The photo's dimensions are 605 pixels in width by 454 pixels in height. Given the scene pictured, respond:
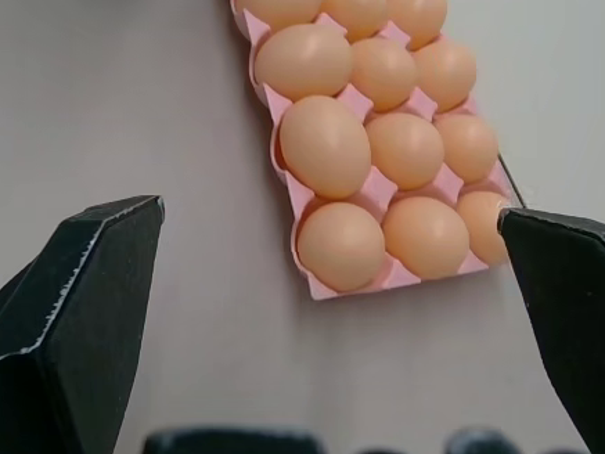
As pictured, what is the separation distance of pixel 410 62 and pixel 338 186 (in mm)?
87

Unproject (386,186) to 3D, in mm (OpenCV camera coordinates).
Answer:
(40, -20, 259)

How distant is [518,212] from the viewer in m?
0.096

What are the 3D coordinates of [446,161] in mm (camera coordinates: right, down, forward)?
(75, -34, 283)

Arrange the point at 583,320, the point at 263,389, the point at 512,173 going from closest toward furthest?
the point at 583,320 < the point at 263,389 < the point at 512,173

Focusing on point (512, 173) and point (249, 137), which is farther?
point (512, 173)

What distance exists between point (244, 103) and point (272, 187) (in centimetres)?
5.0

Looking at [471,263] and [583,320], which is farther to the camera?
[471,263]

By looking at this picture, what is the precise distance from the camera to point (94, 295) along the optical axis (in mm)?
69

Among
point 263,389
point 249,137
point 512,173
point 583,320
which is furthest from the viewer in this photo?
point 512,173

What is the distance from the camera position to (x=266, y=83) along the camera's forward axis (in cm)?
25.7

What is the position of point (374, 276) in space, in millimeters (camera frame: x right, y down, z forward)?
(31, 21, 238)

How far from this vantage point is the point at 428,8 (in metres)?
0.314

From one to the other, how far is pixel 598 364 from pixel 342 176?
0.559ft

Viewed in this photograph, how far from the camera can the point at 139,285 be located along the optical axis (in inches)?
3.57

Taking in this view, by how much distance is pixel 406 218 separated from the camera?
0.839 ft

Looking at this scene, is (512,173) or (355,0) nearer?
(355,0)

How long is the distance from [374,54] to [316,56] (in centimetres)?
4.0

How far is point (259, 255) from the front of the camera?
255 mm

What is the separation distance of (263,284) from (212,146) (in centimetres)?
7.3

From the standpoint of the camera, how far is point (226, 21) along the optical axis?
11.91 inches

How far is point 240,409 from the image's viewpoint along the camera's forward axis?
0.730 ft

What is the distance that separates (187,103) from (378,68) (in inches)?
3.87
